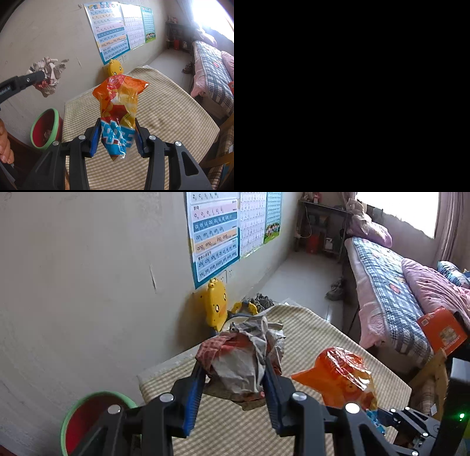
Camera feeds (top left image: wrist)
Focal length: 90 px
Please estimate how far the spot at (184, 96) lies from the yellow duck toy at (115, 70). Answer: About 59.5 cm, straight-line.
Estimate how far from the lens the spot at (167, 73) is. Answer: The depth is 112.6 cm.
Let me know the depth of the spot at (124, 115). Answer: Looks like 9.7 cm.
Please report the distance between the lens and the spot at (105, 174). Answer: The spot at (105, 174) sits about 19.1 cm away.
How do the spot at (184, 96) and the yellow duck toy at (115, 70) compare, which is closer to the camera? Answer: The spot at (184, 96).
